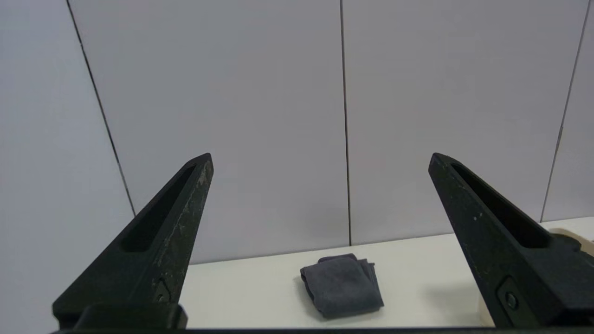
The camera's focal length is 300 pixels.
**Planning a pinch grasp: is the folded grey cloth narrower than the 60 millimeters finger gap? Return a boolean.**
false

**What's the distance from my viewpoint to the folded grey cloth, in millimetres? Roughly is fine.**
462 millimeters

